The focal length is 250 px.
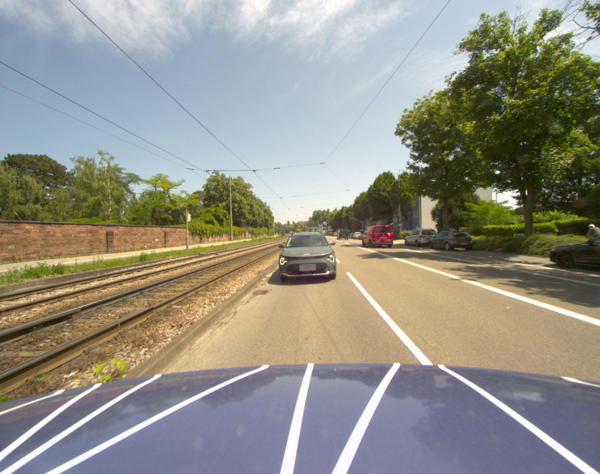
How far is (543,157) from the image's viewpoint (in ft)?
44.3

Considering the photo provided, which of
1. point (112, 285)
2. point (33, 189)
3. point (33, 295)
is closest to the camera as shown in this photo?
point (33, 295)

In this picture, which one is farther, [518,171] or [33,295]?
[518,171]

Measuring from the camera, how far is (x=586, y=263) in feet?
28.7

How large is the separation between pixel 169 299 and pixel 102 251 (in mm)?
14809

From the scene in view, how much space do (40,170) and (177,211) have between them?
22609mm

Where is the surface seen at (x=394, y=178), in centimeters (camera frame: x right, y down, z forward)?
(1909, -1167, 5026)

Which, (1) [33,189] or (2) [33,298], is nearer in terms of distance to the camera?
(2) [33,298]

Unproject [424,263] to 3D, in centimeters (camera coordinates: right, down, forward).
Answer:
(593, 126, 1176)

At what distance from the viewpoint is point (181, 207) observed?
184 ft

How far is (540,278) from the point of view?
8.03m

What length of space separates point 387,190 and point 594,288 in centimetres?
4513

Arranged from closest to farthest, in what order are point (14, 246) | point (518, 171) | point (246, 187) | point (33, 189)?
point (14, 246), point (518, 171), point (33, 189), point (246, 187)

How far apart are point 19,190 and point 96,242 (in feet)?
118

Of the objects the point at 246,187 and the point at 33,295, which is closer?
the point at 33,295

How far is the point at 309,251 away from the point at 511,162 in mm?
13447

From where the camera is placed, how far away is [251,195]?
7213 cm

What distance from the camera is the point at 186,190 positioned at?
171 ft

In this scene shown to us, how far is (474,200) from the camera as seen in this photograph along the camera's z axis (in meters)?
28.1

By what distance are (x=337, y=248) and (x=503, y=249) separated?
12497 mm

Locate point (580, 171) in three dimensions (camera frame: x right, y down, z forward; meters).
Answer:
(30.68, -7.12, 26.35)

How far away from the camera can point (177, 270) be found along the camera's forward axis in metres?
11.9

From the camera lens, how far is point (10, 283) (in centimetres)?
827
